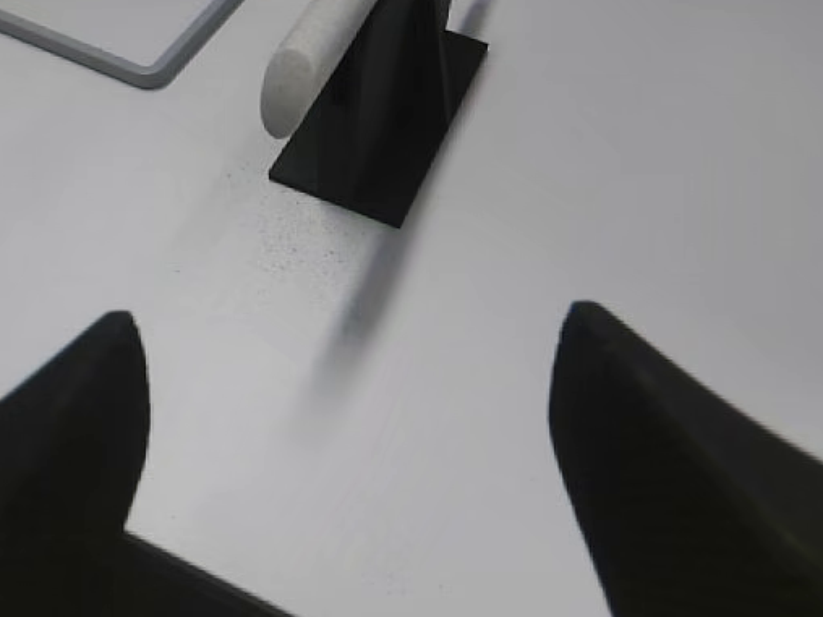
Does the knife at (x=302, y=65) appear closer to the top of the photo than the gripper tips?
yes

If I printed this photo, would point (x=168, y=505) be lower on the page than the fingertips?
yes

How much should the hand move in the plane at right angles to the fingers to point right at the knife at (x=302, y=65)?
left: 1.6 cm / up: 0.3 cm

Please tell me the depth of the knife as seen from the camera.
27.5 cm

